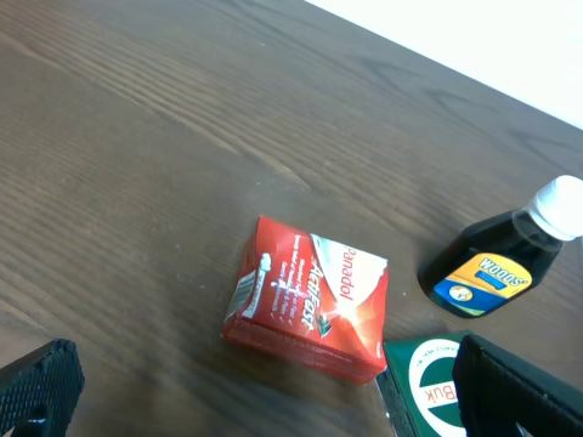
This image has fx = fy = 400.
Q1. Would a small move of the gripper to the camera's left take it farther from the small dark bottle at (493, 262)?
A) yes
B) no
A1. A

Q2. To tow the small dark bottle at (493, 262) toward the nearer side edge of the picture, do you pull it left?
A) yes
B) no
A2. B

